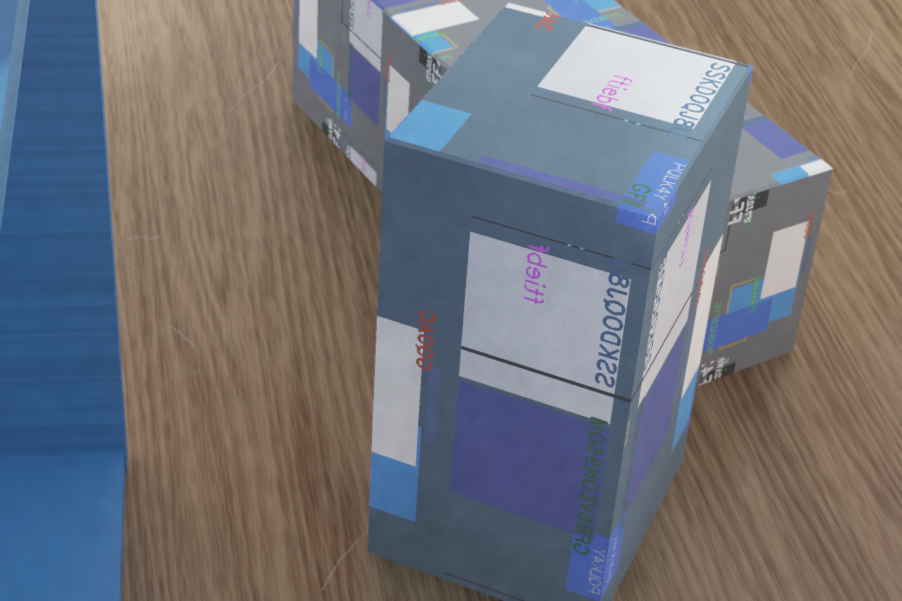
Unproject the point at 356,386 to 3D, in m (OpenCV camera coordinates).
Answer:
(-0.028, 0.025, 0.544)

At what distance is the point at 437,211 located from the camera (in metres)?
0.416

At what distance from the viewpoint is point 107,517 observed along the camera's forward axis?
483mm

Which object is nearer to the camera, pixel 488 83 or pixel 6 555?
pixel 488 83

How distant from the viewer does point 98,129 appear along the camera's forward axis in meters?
0.440

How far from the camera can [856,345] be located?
57.3 cm

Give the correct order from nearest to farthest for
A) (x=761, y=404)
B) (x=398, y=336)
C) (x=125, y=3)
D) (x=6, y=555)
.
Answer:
(x=398, y=336)
(x=6, y=555)
(x=761, y=404)
(x=125, y=3)

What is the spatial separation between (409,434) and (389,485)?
0.066ft

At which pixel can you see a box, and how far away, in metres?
[545,301], 0.417 metres

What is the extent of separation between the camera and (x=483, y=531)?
467mm

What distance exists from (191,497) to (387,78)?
0.164 m

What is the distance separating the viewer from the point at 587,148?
1.349ft

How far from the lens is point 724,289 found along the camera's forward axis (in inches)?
20.95

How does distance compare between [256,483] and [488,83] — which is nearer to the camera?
[488,83]

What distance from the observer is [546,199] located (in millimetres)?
401

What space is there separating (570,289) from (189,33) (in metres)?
0.332

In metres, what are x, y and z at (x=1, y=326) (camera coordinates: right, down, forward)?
(-0.115, 0.007, 0.473)

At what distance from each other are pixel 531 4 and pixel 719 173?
0.545 feet
